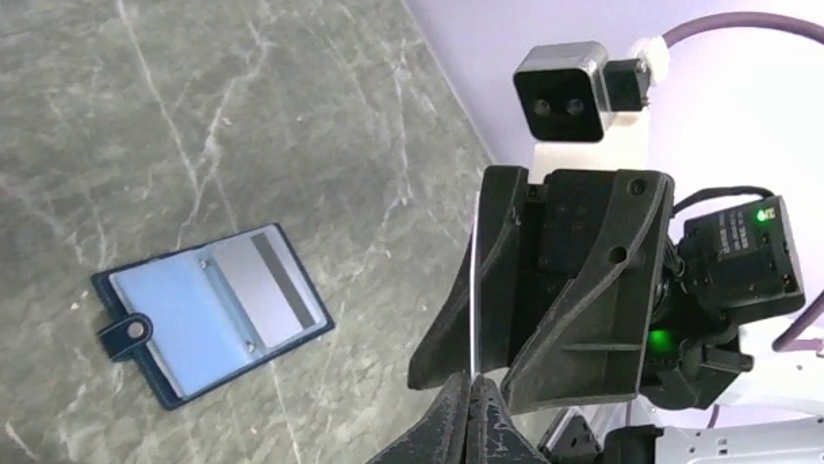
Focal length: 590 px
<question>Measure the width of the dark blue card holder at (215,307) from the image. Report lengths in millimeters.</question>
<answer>102</answer>
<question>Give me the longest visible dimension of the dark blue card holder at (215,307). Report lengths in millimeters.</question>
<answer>159</answer>
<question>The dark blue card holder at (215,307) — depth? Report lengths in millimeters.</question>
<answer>438</answer>
